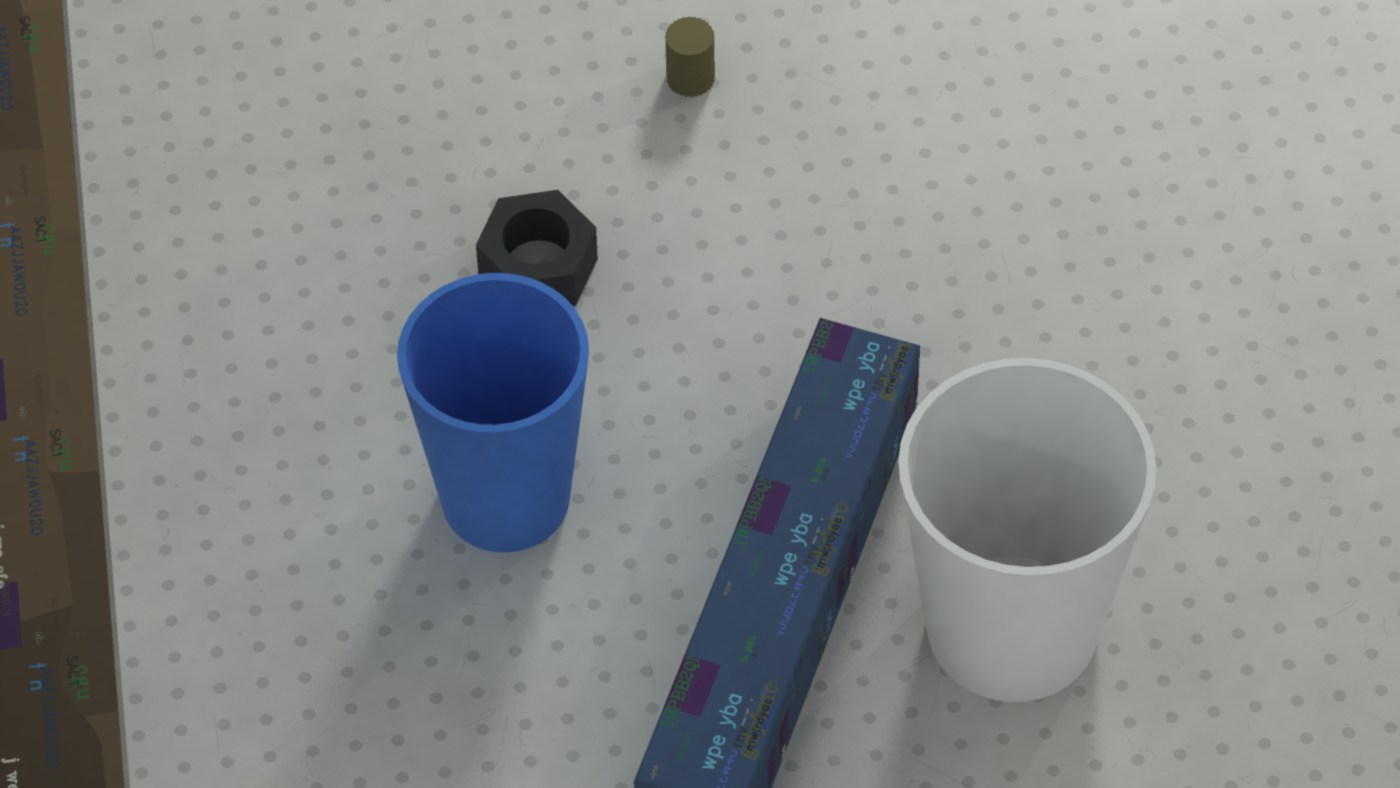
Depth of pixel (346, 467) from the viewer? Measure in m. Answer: 1.63 m
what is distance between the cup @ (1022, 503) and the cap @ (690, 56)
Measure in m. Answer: 0.23 m
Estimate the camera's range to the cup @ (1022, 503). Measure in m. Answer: 1.58 m
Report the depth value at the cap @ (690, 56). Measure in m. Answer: 1.70 m
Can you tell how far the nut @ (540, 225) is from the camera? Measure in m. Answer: 1.68 m
